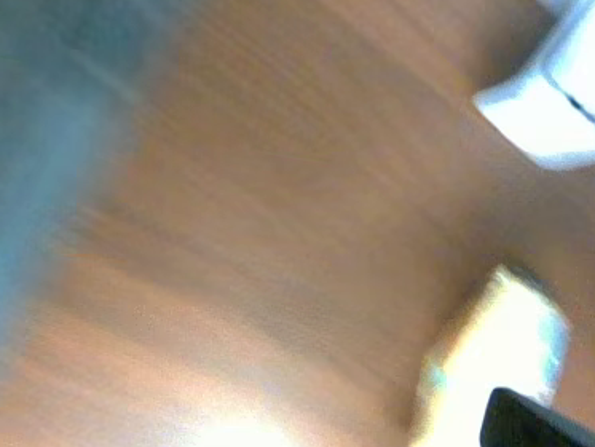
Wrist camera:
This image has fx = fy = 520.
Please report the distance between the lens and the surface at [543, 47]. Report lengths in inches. About 20.7 inches from the camera.
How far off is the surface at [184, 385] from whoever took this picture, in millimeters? The surface at [184, 385] sits about 414 millimeters away.
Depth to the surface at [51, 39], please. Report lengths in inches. Estimated at 13.8 inches.
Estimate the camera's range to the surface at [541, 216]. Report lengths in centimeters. Roughly 59.7 centimeters from the viewpoint.
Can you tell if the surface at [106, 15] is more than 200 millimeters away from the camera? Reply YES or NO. YES
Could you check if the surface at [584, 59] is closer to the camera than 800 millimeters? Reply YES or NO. YES
